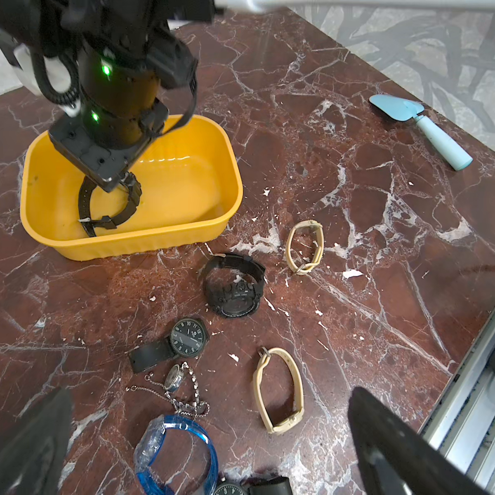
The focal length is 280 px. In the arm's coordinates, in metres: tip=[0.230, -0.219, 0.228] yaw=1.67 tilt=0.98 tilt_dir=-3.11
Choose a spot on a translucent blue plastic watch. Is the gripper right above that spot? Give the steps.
Translucent blue plastic watch: at (171, 421)
Spot straight below the gripper: (192, 408)
Error right in the image ≈ -0.020 m
Error up in the image ≈ -0.010 m
Image right, in the arm's axes = (cos(yaw), sin(yaw)) = (cos(1.67), sin(1.67)) = (-0.099, 0.995)
Image up, in the arm's axes = (-sin(yaw), cos(yaw)) = (-0.995, -0.099)
Move = error right * image right + error up * image up = -0.020 * (-0.099, 0.995) + (-0.010) * (-0.995, -0.099) = (0.012, -0.019) m
Target = tip + move = (0.230, -0.219) + (0.012, -0.019) = (0.242, -0.238) m
Length of the move = sqrt(0.012^2 + (-0.019)^2) = 0.022 m
Lined up (within 0.02 m)? 0.022 >= 0.02, so no
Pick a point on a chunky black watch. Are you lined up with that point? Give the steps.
Chunky black watch: at (234, 301)
Spot straight below the gripper: (192, 408)
Error right in the image ≈ 0.042 m
Error up in the image ≈ 0.095 m
Image right, in the arm's axes = (cos(yaw), sin(yaw)) = (cos(1.67), sin(1.67)) = (-0.099, 0.995)
Image up, in the arm's axes = (-sin(yaw), cos(yaw)) = (-0.995, -0.099)
Move = error right * image right + error up * image up = 0.042 * (-0.099, 0.995) + 0.095 * (-0.995, -0.099) = (-0.099, 0.032) m
Target = tip + move = (0.230, -0.219) + (-0.099, 0.032) = (0.131, -0.187) m
Length of the move = sqrt((-0.099)^2 + 0.032^2) = 0.104 m
Lined up (within 0.02 m)? 0.104 >= 0.02, so no
